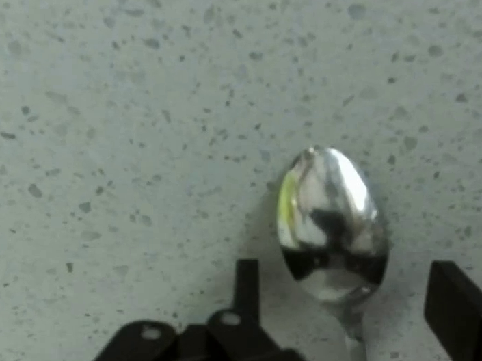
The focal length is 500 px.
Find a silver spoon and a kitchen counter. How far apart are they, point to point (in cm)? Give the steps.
Silver spoon: pixel (333, 225), depth ≈ 15.5 cm
Kitchen counter: pixel (15, 89), depth ≈ 14.5 cm
Difference in the image plane ≈ 10.1 cm
Depth difference = 15.5 − 14.5 = 1.0 cm
Total distance = √(difference in the image plane² + depth difference²) = √(10.1² + 1.0²) = 10.1 cm
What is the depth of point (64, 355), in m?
0.182
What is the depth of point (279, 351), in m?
0.103
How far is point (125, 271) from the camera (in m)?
0.169
